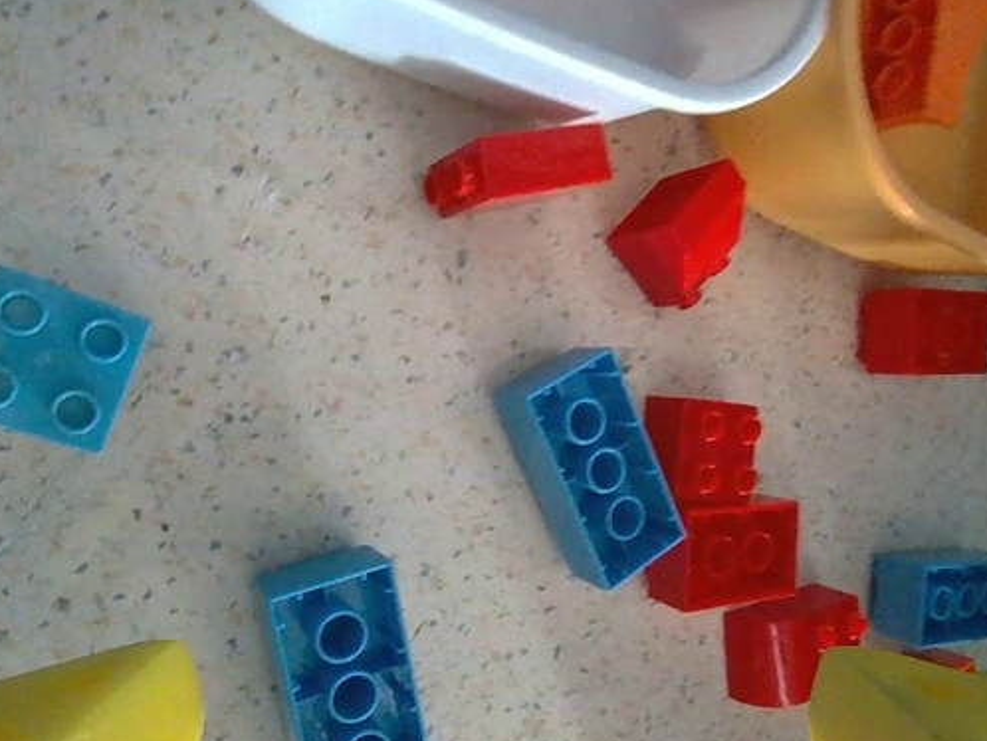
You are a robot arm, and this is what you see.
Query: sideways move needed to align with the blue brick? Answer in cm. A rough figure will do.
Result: Left 4 cm.
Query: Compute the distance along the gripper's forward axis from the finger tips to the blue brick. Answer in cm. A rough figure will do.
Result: Approximately 7 cm.
